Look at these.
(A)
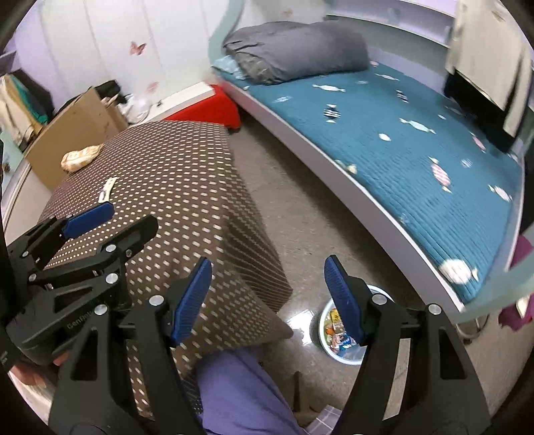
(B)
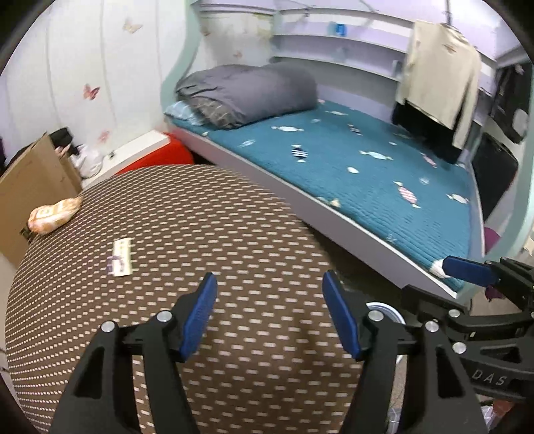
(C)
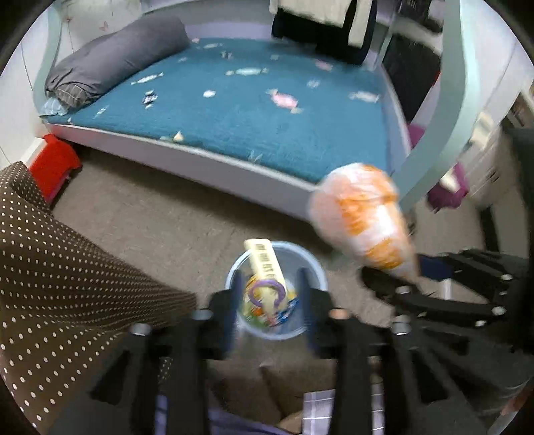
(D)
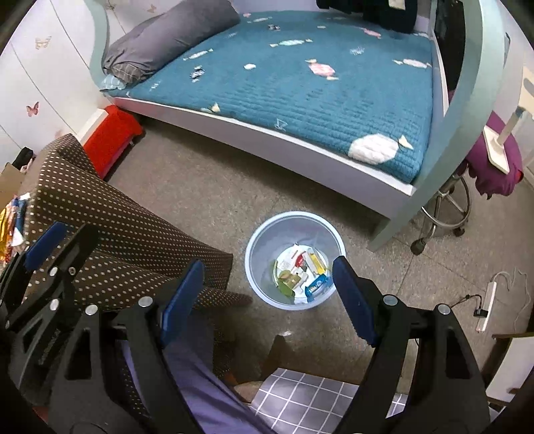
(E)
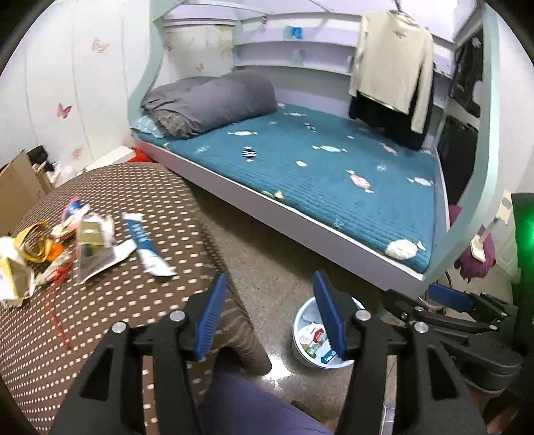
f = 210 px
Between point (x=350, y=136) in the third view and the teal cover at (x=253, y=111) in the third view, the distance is 11.1 in.
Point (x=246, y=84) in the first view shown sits 41.8 in from the camera.
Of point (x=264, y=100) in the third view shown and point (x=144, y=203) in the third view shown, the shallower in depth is point (x=264, y=100) in the third view shown.
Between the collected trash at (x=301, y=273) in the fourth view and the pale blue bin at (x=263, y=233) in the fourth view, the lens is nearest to the pale blue bin.
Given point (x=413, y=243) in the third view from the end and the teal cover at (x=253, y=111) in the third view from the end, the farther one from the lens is point (x=413, y=243) in the third view from the end.
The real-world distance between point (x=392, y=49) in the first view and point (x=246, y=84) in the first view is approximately 47.1 in.
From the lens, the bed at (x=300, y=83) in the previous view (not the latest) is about 19.5 in away.
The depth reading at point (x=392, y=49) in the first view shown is 40.3 in.
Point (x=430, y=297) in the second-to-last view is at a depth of 21.4 in.
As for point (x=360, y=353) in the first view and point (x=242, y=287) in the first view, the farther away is point (x=360, y=353) in the first view.
